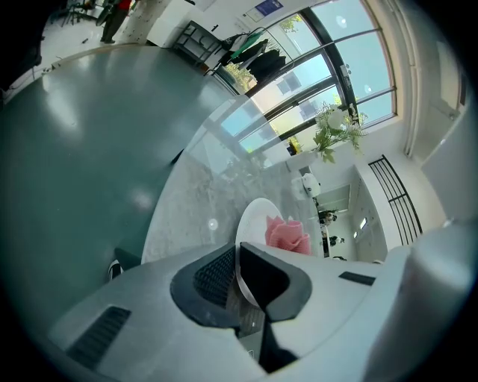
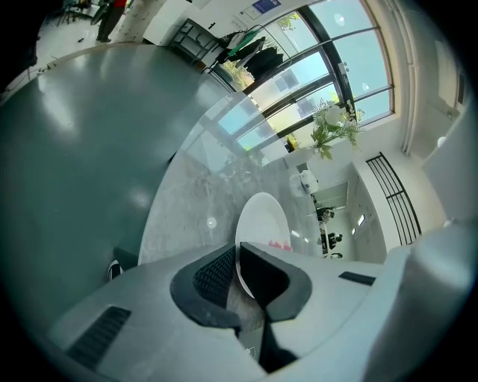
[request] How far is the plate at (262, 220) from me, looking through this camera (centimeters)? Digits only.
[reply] 15.5
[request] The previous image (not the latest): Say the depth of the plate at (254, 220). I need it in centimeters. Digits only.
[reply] 14.6
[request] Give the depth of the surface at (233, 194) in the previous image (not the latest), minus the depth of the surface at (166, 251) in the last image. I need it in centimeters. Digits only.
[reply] 7.6
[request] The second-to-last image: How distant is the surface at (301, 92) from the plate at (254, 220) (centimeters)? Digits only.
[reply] 350.3
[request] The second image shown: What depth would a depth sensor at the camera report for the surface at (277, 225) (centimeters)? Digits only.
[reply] 18.0
